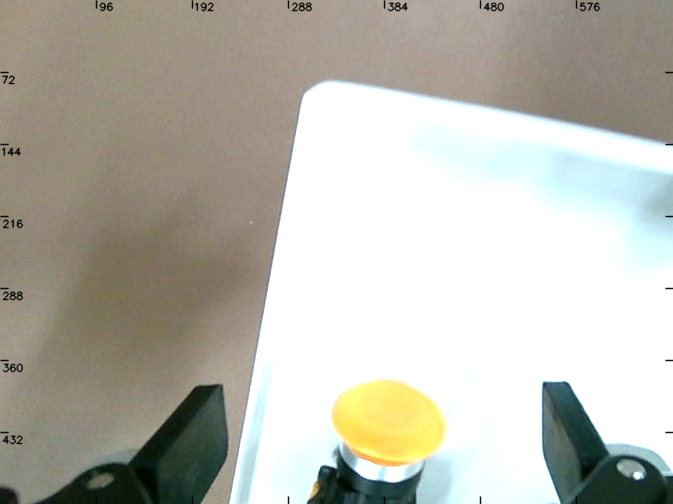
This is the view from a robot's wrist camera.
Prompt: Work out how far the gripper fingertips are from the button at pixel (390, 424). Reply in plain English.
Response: It measures 1.6 cm.

